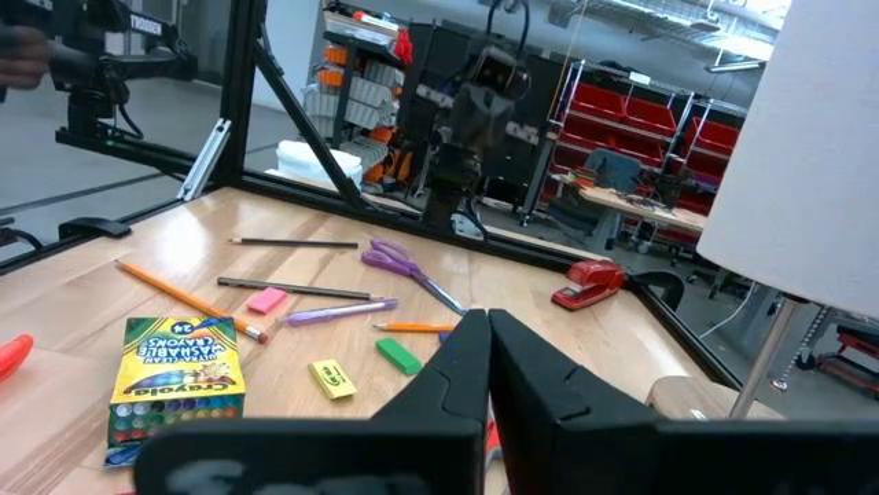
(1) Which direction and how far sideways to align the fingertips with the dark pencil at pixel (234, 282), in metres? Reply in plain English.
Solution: The lateral move that lines the hand up with the dark pencil at pixel (234, 282) is 0.223 metres to the left.
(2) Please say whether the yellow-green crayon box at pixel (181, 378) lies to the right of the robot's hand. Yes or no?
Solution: no
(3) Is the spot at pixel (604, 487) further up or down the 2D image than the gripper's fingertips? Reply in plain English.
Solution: In the 2D image, the spot at pixel (604, 487) appears further down.
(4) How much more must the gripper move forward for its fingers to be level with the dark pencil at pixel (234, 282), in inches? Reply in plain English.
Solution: Along where the gripper points, the separation between its tips and the dark pencil at pixel (234, 282) is 12.4 inches.
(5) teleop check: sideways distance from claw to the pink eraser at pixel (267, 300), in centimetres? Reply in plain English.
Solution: The lateral move that lines the hand up with the pink eraser at pixel (267, 300) is 18.2 centimetres to the left.
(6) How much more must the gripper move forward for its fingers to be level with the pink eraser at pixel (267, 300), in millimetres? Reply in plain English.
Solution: The pink eraser at pixel (267, 300) lies ahead of the gripper tips, along the gripper axis, by 292 millimetres.
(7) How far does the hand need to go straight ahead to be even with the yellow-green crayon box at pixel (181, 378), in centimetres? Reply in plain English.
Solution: For the fingertips to be even with the yellow-green crayon box at pixel (181, 378), the arm must advance 13.8 centimetres.
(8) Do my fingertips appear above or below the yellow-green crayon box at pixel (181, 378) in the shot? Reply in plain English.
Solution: In the shot, the fingertips are above the yellow-green crayon box at pixel (181, 378).
